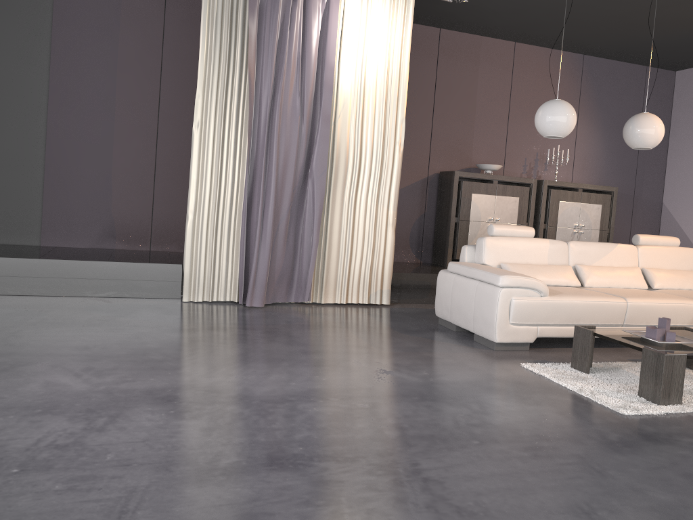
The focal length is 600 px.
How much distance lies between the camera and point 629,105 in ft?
25.4

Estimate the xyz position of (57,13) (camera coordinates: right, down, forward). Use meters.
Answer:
(-2.71, -2.03, 5.62)

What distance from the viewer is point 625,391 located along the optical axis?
3341 millimetres

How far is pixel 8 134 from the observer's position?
5.59 metres

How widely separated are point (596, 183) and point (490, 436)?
593cm

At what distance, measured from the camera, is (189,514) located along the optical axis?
5.77ft

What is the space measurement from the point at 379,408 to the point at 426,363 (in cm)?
92

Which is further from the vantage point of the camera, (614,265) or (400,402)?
(614,265)

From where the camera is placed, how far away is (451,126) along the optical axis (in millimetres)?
6981

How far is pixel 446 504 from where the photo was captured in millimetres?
1937

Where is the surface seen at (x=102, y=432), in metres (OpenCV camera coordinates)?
(-0.93, 0.77, 2.28)

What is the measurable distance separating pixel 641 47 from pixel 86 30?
6038 millimetres

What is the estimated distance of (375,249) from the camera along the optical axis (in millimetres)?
5564

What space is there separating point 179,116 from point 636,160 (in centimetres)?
579

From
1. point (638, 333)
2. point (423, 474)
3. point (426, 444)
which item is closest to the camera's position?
point (423, 474)

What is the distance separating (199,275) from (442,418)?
2.91m

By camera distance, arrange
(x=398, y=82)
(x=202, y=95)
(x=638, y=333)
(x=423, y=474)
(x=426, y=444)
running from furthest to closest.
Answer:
(x=398, y=82), (x=202, y=95), (x=638, y=333), (x=426, y=444), (x=423, y=474)

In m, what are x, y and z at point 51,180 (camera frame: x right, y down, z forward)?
(-2.81, -0.48, 5.71)

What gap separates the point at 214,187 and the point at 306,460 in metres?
3.27

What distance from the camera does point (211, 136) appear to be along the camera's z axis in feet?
16.5

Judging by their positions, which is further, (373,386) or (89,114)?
(89,114)

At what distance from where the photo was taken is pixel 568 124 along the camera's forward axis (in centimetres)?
448
